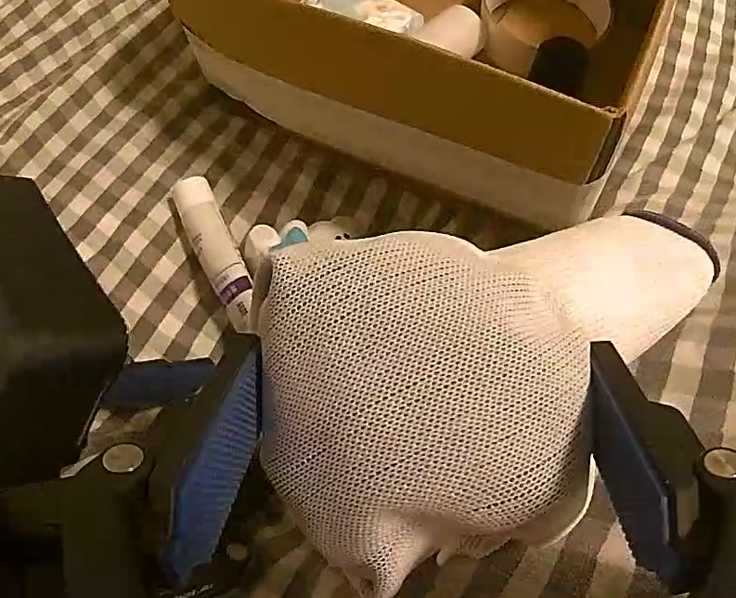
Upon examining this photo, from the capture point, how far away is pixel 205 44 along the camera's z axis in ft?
0.82

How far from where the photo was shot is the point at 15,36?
0.909 ft

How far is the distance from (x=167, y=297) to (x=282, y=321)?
17.2 cm

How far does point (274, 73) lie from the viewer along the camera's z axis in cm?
23.9

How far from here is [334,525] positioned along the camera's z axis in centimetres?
10.4

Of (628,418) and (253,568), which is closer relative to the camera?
(628,418)

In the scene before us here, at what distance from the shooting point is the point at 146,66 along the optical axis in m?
0.29

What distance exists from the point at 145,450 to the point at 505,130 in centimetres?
16.7

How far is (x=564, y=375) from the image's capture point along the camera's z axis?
0.10 m

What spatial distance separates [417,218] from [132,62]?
0.18 meters

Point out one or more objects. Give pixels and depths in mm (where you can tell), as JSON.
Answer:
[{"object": "cardboard box", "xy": [425, 9]}, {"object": "white glove", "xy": [425, 409], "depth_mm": 101}]

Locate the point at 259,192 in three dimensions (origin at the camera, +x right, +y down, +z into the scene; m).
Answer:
(-0.057, -0.054, 0.291)

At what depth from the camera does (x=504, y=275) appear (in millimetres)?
114

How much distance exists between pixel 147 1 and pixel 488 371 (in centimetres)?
34.8

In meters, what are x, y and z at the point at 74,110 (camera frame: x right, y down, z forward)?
(-0.160, -0.093, 0.268)

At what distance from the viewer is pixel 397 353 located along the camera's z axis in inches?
4.10

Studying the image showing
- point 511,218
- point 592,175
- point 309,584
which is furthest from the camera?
point 511,218

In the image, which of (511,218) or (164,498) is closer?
(164,498)
